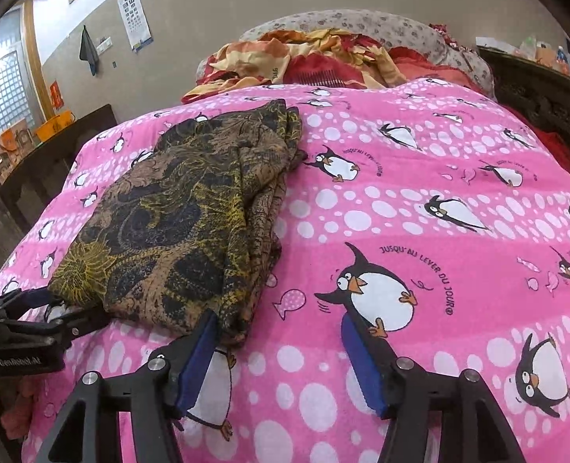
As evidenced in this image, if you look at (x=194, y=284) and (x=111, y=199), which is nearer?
(x=194, y=284)

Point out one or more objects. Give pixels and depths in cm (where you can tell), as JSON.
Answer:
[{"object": "cloth", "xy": [187, 227], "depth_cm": 13.9}, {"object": "dark headboard", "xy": [541, 98]}]

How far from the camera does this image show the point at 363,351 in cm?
8.1

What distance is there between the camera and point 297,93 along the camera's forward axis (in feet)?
1.359

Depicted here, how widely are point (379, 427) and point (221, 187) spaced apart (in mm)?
160

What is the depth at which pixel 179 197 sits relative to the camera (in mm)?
171

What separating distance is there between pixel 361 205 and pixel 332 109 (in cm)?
17.1

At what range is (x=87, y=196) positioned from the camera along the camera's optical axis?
0.313 meters

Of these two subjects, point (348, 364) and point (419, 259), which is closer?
point (348, 364)

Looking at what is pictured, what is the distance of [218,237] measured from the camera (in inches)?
5.04

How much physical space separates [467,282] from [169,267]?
6.55 inches

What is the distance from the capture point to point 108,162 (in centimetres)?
36.2

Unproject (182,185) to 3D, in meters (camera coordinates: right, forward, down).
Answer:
(-0.082, 0.182, -0.039)

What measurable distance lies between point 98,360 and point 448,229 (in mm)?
254

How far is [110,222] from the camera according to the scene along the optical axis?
0.182 meters

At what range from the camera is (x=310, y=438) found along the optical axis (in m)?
0.070

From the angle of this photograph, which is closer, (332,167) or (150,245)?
(150,245)

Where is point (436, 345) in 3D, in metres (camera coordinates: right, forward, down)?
(0.070, 0.086, 0.050)
